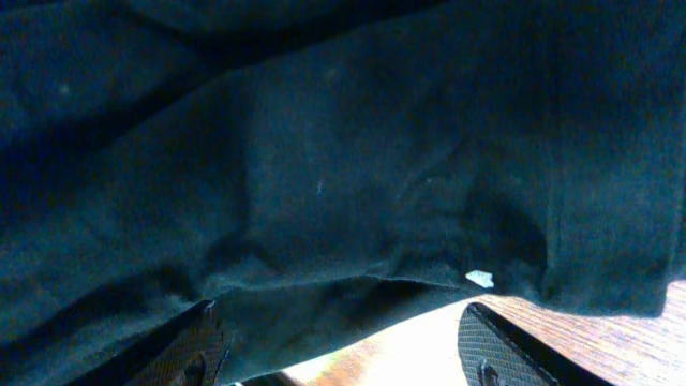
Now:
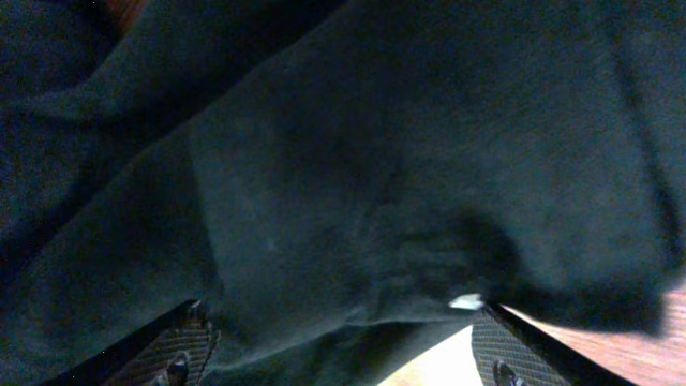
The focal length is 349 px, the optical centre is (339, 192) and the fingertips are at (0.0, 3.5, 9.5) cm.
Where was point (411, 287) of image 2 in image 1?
[434, 255]
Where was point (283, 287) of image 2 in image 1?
[320, 230]
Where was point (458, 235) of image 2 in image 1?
[490, 220]
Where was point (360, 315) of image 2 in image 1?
[381, 269]
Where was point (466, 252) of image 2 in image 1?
[493, 236]
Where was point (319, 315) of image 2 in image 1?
[347, 260]
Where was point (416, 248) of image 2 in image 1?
[449, 222]
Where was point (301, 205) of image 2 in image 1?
[359, 160]
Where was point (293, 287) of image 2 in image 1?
[329, 232]
